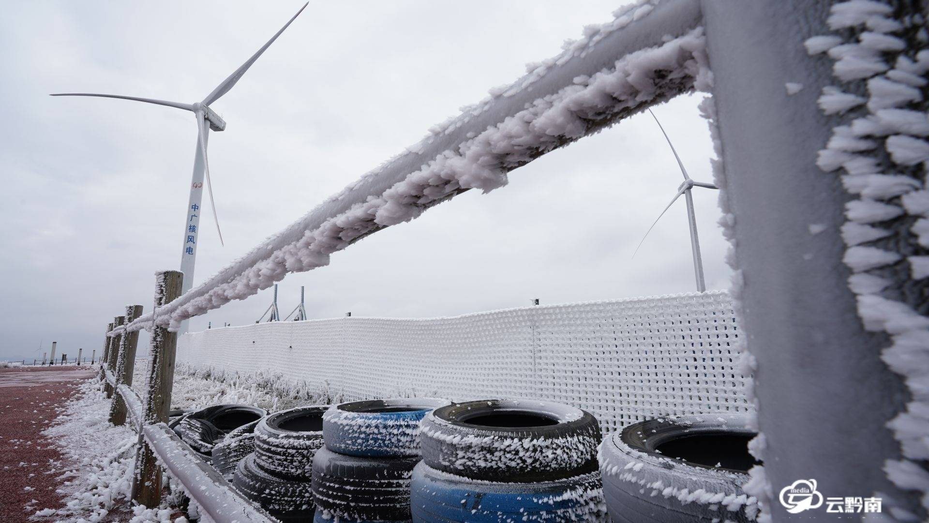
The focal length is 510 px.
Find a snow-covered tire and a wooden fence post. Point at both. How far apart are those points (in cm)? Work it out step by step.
Snow-covered tire: at (511, 440), depth ≈ 162.7 cm
Wooden fence post: at (158, 391), depth ≈ 261.3 cm
Difference across the image ≈ 171.1 cm
Depth difference = 261.3 - 162.7 = 98.6 cm
Distance = √(difference across the image² + depth difference²) = √(171.1² + 98.6²) = 197.5 cm
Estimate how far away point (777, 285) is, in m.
0.73
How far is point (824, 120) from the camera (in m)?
0.72
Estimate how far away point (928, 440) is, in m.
0.68
